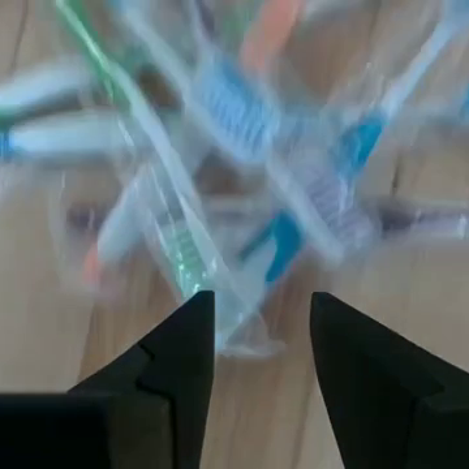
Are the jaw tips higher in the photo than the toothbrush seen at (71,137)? No
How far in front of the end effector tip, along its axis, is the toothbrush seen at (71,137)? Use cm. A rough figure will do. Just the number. 5
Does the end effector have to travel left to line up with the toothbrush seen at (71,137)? Yes
